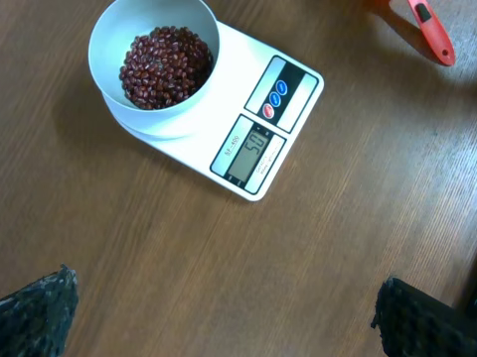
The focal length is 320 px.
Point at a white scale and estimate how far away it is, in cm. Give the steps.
Location: (249, 114)
Opposite edges: (187, 164), (256, 41)
Size in the image = √((256 - 187)² + (164 - 41)²) = 141 px
True size ≈ 15.2 cm
Depth = focal length · true size / size in the image = 320 · 15.2 / 141 = 34.5 cm
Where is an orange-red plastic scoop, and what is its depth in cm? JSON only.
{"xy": [431, 26], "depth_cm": 33.9}
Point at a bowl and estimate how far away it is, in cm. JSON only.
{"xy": [130, 18], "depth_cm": 31.1}
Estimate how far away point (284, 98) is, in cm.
33.9
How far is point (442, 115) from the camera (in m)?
0.342
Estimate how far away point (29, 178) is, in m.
0.368
